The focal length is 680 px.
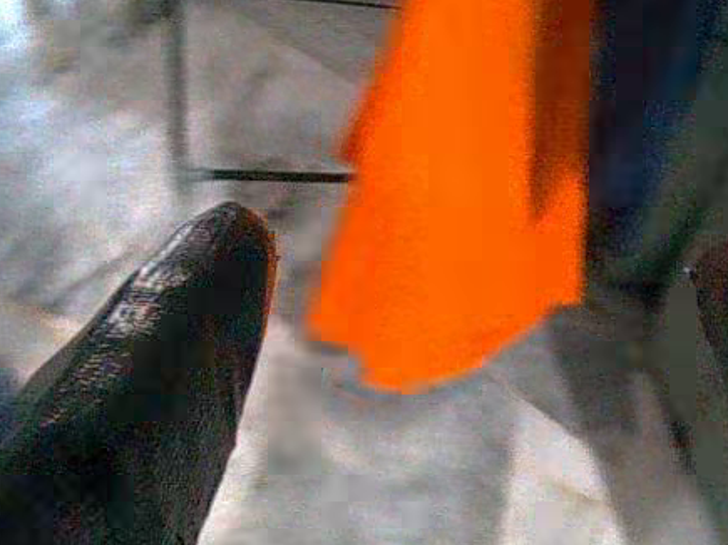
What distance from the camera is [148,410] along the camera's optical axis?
68 millimetres

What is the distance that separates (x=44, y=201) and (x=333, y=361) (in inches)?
20.08

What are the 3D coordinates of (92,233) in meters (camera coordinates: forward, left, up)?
(1.032, 0.393, 0.059)

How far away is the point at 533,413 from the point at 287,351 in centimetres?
34.1

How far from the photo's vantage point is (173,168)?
3.764 feet

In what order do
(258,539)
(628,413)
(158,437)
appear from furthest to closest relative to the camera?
(628,413)
(258,539)
(158,437)

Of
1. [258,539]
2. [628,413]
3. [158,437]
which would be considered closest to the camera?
[158,437]

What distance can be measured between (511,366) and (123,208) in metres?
0.632

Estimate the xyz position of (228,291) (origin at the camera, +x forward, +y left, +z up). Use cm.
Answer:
(8.3, 1.6, -0.2)

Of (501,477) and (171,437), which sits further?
(501,477)

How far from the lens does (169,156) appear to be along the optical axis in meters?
1.165

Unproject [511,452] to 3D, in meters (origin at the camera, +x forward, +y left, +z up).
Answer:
(0.871, -0.190, -0.230)

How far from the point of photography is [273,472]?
82.5 cm

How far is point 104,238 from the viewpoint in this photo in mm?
1027

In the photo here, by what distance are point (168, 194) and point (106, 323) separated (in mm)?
1078

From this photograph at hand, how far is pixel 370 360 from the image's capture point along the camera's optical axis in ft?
2.043

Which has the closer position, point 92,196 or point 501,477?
point 501,477

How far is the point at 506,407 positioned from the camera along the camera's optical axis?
914 mm

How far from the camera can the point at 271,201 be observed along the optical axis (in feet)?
3.692

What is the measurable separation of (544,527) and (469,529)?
0.302ft

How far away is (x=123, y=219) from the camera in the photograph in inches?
41.61

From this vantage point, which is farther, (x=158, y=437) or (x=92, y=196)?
(x=92, y=196)

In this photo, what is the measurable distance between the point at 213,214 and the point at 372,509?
76.6cm
